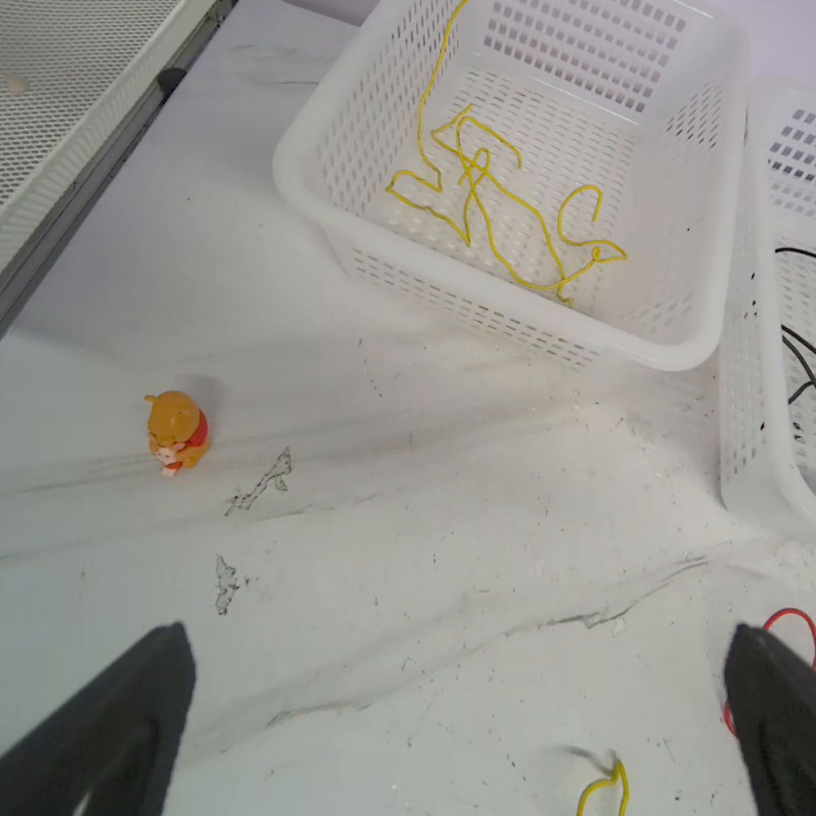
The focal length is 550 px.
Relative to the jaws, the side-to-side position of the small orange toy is 15 centimetres to the left.
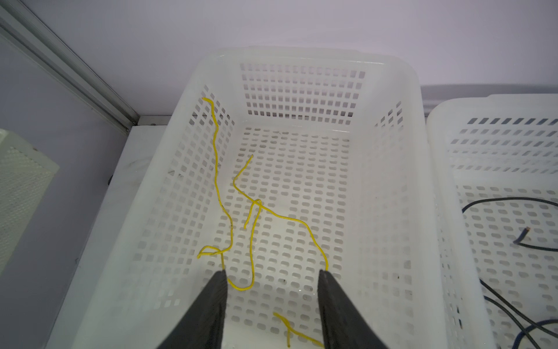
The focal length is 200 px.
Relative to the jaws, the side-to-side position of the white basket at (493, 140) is 25 centimetres to the right.
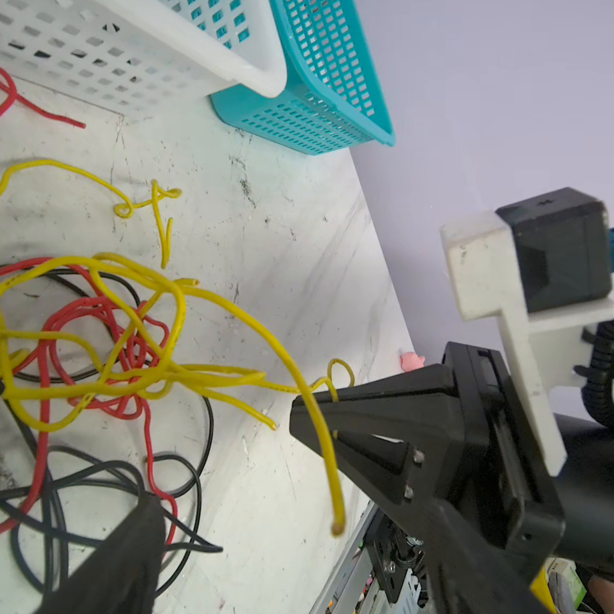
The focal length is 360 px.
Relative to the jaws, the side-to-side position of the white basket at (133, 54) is 8 centimetres to the left.
